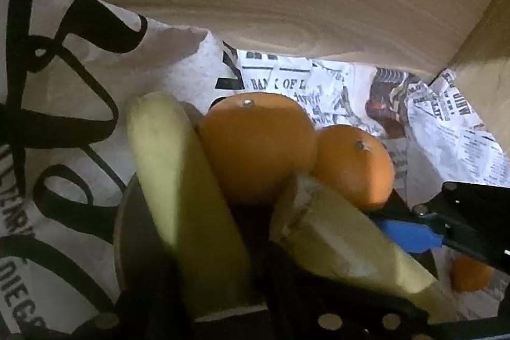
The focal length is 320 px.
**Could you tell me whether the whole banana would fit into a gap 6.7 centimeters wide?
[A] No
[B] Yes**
[B] Yes

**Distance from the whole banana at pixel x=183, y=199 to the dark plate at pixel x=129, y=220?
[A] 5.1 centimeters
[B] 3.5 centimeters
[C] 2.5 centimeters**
[B] 3.5 centimeters

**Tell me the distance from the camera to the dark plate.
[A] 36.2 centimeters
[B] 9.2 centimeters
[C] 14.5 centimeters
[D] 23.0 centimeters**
[C] 14.5 centimeters

